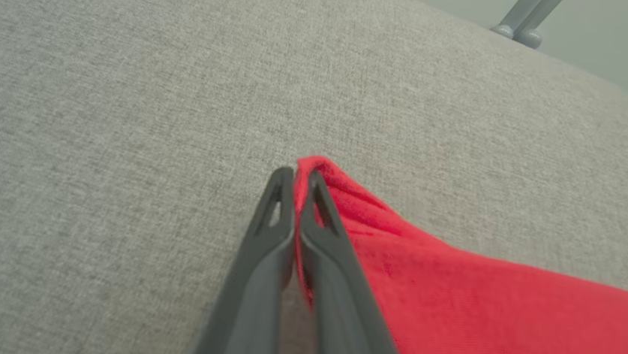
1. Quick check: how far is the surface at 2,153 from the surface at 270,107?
9.4 centimetres
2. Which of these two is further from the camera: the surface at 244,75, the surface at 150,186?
the surface at 244,75
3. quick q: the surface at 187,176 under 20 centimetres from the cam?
yes
